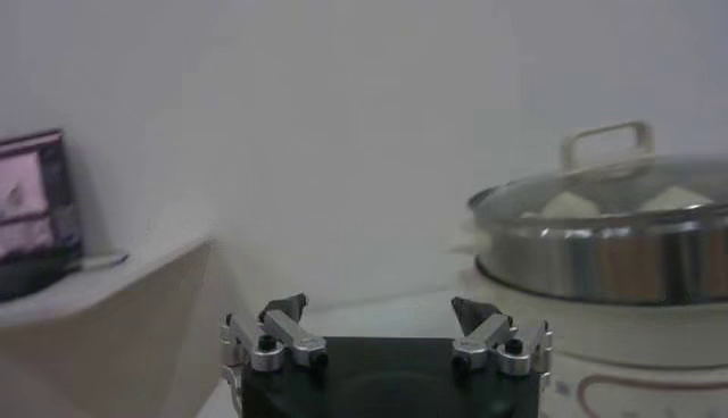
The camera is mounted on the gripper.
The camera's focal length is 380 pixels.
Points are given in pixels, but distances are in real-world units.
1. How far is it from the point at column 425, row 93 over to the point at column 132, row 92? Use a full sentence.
A string stretched from the point at column 425, row 93 to the point at column 132, row 92 would measure 582mm.
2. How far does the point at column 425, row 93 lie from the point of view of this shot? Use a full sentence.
The camera is separated from the point at column 425, row 93 by 707mm.
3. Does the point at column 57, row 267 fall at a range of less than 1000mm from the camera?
Yes
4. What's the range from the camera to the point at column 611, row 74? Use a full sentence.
The camera sees the point at column 611, row 74 at a depth of 653mm.
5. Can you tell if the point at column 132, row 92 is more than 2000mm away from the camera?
No
